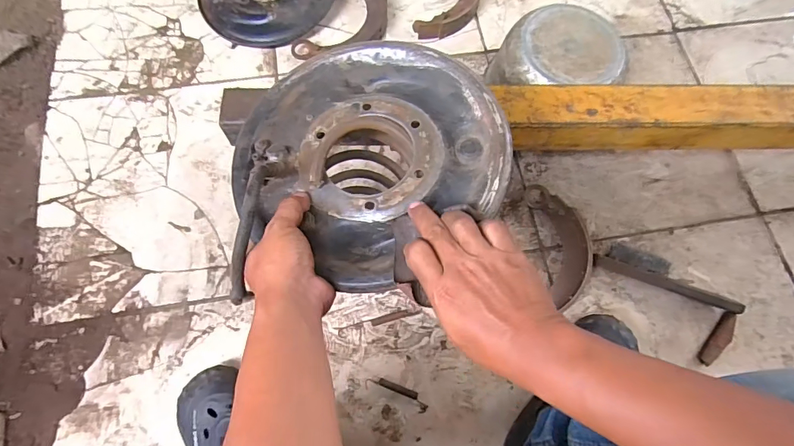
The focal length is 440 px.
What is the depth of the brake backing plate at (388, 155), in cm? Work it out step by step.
Edge pixels: (232, 170), (511, 170)
True size ~ 27.1 cm
Size in the image = 511 - 232 = 279 px
Depth = focal length * true size / size in the image = 440 * 27.1 / 279 = 42.7 cm
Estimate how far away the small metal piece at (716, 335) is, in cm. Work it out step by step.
Edge pixels: (735, 314), (703, 364)
True size ~ 9.5 cm
Size in the image = sqrt((735 - 703)**2 + (364 - 314)**2) = 59 px
Depth = focal length * true size / size in the image = 440 * 9.5 / 59 = 70.8 cm
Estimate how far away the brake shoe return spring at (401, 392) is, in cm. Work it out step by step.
Edge pixels: (371, 378), (424, 412)
True size ~ 9.2 cm
Size in the image = sqrt((424 - 371)**2 + (412 - 378)**2) = 63 px
Depth = focal length * true size / size in the image = 440 * 9.2 / 63 = 64.3 cm
